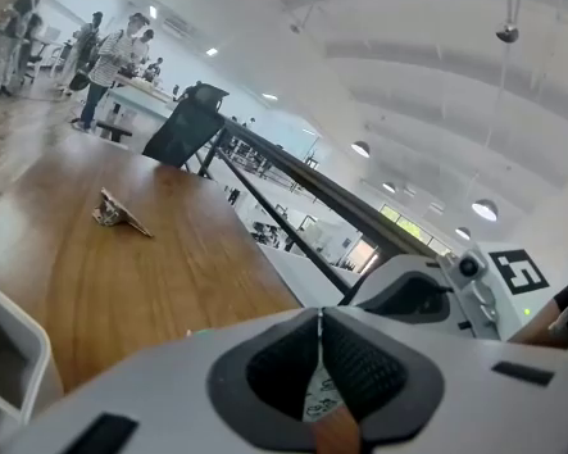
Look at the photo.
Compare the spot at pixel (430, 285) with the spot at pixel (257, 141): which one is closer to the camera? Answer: Looking at the spot at pixel (430, 285) and the spot at pixel (257, 141), what sits nearer the lens is the spot at pixel (430, 285).
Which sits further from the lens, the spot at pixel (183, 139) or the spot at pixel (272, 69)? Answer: Checking the spot at pixel (272, 69) against the spot at pixel (183, 139), the farther from the camera turns out to be the spot at pixel (272, 69).
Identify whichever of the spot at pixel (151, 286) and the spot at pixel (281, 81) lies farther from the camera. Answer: Out of the spot at pixel (151, 286) and the spot at pixel (281, 81), the one further from the camera is the spot at pixel (281, 81).
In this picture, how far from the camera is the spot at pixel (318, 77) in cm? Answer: From the viewpoint of this photo, the spot at pixel (318, 77) is 382.6 centimetres away.
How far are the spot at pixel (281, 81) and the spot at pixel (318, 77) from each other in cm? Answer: From the spot at pixel (281, 81) to the spot at pixel (318, 77) it is 94.5 centimetres.
